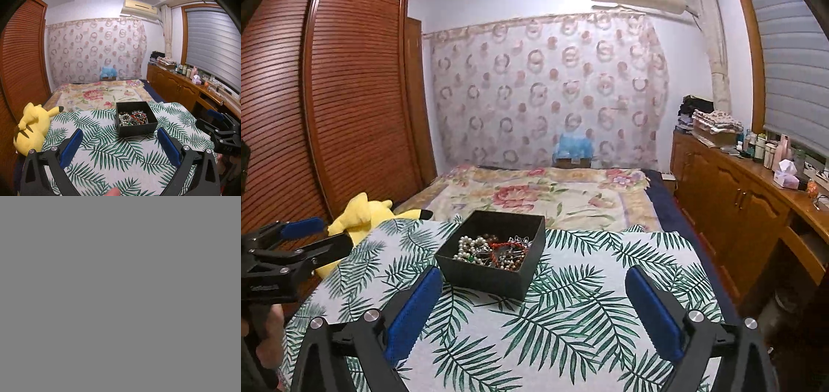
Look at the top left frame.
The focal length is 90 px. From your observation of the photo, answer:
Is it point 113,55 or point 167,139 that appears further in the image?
point 113,55

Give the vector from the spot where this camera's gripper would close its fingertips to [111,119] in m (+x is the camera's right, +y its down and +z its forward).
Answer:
(-0.036, 0.034, 0.235)

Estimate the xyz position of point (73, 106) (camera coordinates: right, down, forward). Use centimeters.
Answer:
(-50.2, 4.0, 89.0)

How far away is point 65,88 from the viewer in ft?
3.969

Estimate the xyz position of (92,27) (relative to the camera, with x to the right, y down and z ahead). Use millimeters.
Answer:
(-606, -1620, 1435)

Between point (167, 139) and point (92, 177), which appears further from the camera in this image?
point (92, 177)

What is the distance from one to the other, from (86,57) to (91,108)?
1.455m

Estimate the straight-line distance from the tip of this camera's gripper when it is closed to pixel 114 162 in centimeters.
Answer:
16.1

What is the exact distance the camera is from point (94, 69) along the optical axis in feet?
6.431

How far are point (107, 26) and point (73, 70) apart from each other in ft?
4.177

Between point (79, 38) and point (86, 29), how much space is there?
249 millimetres

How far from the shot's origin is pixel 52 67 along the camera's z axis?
1.619 m

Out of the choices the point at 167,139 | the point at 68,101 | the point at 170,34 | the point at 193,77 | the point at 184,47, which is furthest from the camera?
the point at 170,34

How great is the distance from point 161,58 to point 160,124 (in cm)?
174.9

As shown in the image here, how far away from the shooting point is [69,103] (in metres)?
0.935

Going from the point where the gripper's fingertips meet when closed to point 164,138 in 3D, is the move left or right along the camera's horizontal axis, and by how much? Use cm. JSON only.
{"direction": "right", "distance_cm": 5.0}

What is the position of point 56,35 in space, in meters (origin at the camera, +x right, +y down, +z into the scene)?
(-1.423, -1.486, 1.277)

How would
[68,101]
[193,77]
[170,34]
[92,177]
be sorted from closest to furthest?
[92,177] → [68,101] → [193,77] → [170,34]

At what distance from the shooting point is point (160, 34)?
1.756 meters

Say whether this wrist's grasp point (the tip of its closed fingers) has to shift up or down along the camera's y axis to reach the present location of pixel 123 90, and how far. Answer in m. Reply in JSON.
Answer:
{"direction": "up", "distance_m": 0.199}

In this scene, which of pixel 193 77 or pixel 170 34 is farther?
pixel 170 34

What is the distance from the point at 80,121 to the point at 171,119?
15.54 inches

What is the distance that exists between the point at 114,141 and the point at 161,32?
8.819 ft

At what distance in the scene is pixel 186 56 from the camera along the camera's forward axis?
1.410 metres

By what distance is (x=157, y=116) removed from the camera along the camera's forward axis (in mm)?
388

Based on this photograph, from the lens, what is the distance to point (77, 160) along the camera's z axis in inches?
8.33

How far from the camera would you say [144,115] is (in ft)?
1.203
